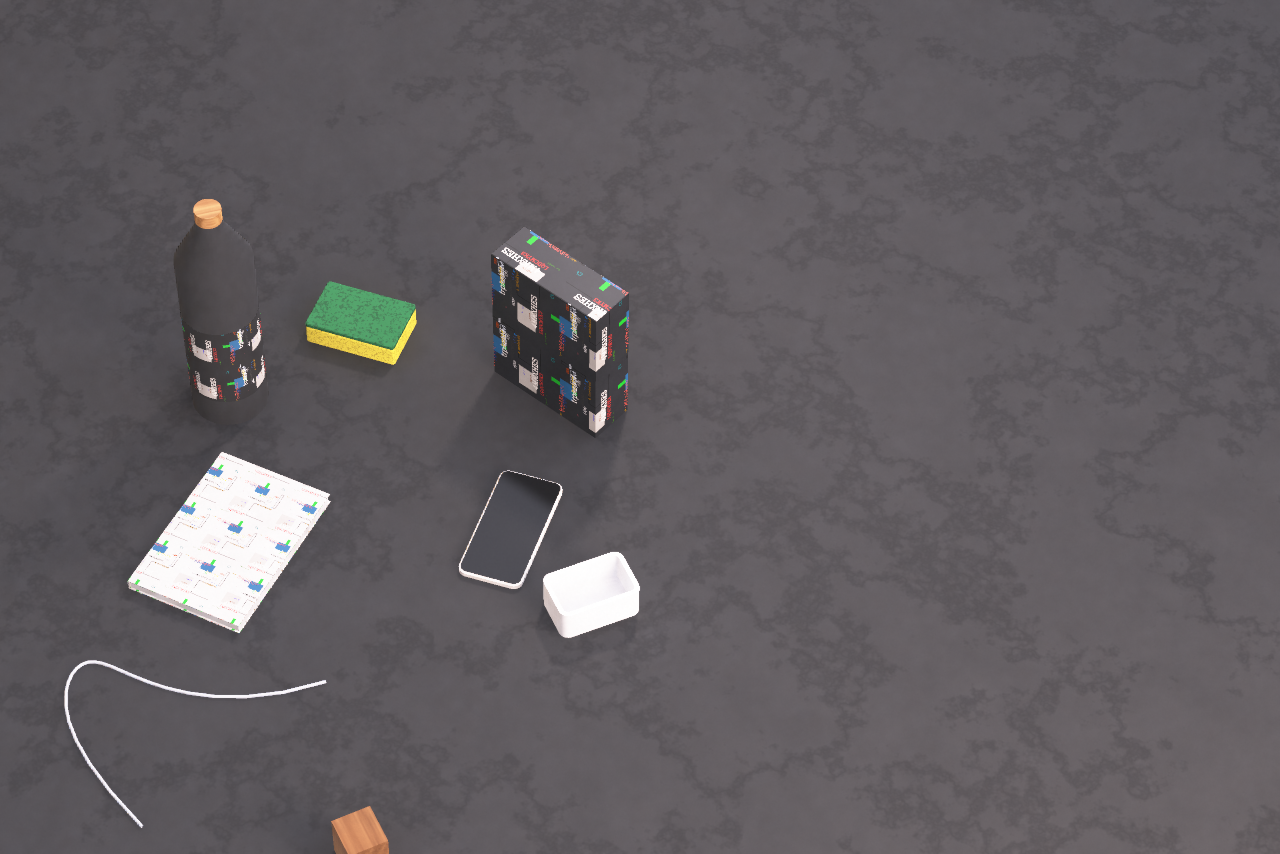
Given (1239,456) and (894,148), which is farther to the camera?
(894,148)

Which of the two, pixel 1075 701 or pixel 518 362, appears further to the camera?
pixel 518 362

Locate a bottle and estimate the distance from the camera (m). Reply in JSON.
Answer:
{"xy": [221, 319], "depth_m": 3.680}

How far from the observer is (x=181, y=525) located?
12.157 ft

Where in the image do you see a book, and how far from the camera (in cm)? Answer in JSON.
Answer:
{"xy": [229, 542], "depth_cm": 369.1}

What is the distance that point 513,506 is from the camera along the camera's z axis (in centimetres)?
373.6

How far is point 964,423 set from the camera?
383.4cm

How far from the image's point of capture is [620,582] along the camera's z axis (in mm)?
3676

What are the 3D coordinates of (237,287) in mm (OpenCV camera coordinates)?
(-440, -153, 3654)

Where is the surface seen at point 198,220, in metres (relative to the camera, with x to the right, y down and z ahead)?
(-0.476, -0.223, 3.604)

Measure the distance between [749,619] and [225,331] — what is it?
66.1cm

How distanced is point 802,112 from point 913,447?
0.550 m

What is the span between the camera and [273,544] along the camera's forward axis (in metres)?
3.690

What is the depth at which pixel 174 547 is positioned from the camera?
3.686 m

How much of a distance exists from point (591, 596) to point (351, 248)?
596 millimetres

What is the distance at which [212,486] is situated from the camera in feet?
12.276

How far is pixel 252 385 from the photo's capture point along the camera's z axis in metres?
3.785

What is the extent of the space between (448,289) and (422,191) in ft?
0.540

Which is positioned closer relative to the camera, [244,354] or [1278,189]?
[244,354]
